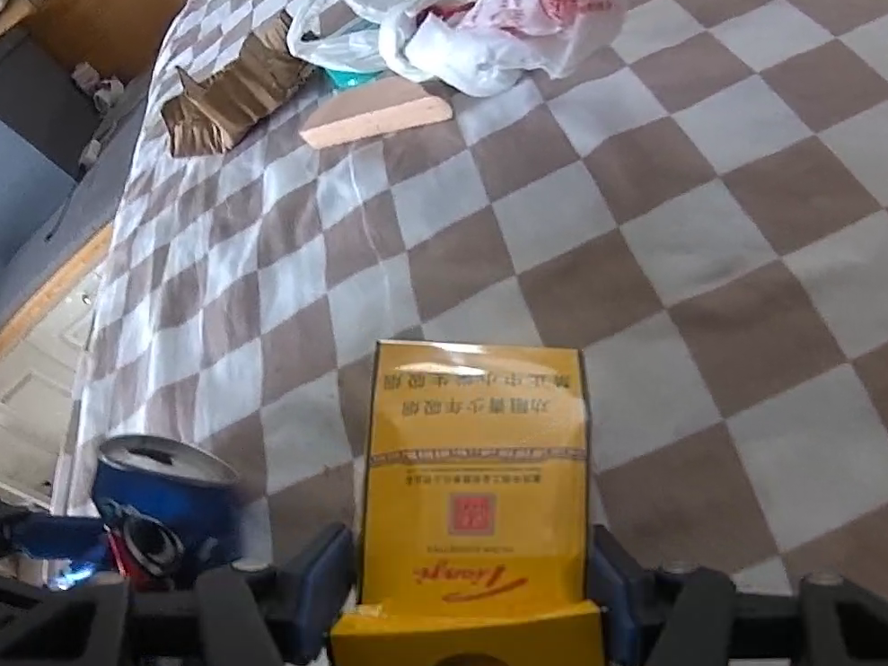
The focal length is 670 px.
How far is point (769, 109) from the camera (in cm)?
20.3
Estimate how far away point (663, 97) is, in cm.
22.9
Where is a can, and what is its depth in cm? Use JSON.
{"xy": [164, 498], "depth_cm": 20.2}
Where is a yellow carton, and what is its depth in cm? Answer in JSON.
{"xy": [473, 620], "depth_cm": 11.1}
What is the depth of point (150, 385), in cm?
29.8
